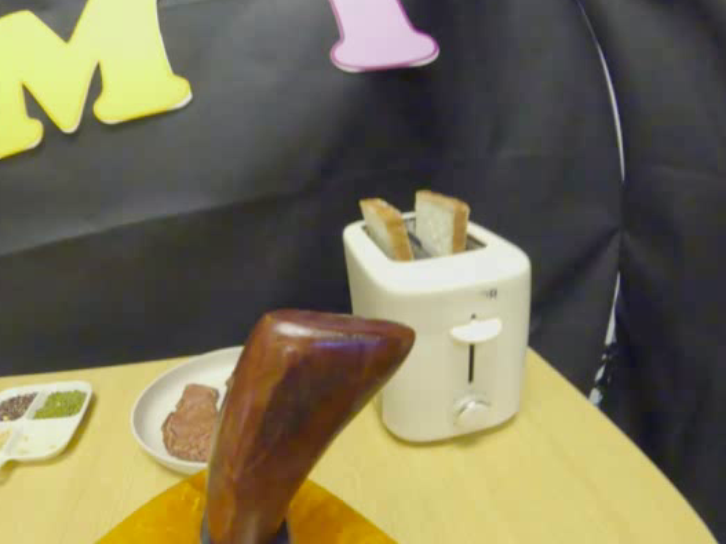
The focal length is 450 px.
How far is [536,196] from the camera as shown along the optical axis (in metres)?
0.752

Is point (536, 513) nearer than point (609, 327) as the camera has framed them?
Yes

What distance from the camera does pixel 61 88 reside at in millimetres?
508

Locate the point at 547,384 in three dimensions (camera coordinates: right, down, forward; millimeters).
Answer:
(204, 127, 431)

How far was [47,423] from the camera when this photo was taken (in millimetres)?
368

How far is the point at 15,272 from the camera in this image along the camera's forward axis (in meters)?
0.542

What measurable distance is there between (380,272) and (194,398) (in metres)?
0.264

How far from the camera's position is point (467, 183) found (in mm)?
721

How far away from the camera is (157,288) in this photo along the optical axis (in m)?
0.625

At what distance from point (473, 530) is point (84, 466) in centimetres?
35.5

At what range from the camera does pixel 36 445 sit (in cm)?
32.8

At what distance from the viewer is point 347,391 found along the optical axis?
0.246 feet

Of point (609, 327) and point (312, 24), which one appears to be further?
point (609, 327)

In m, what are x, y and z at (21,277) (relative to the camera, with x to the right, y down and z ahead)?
(-0.529, 0.002, 0.547)

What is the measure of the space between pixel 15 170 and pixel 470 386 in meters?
0.696

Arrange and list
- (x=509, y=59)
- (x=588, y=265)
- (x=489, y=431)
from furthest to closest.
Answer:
(x=588, y=265)
(x=509, y=59)
(x=489, y=431)

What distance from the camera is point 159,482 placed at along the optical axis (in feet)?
1.041

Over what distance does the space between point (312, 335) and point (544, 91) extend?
800mm

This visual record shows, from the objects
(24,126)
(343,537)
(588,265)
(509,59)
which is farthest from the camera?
(588,265)

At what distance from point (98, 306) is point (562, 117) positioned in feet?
2.891

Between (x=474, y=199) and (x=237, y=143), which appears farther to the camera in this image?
(x=474, y=199)

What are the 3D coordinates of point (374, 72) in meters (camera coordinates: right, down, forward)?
(0.037, -0.342, 0.618)

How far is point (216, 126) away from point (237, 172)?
0.086 meters
